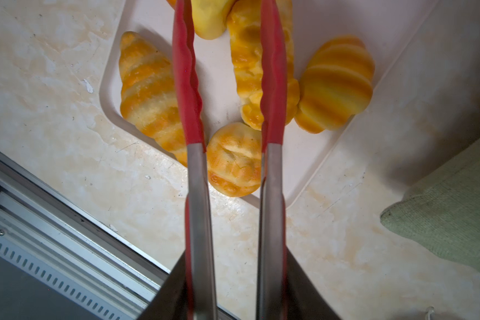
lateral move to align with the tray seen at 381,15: Right 15.3 centimeters
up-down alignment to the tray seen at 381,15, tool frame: Up 12.1 centimeters
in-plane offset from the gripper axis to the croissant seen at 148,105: Left 8.4 centimeters, up 4.5 centimeters
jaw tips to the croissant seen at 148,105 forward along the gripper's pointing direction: 11.6 centimeters
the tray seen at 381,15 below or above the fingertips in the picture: Above
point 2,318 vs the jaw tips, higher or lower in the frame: Lower
